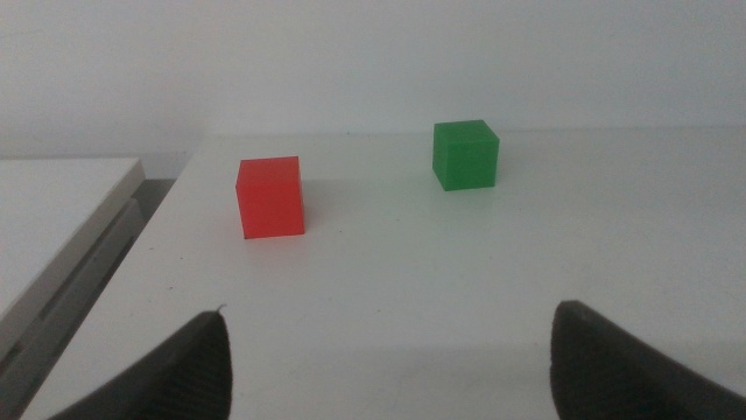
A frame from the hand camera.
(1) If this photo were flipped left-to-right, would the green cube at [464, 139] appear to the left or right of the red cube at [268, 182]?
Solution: Left
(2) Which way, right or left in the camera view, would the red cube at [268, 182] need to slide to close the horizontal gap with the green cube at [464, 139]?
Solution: Right
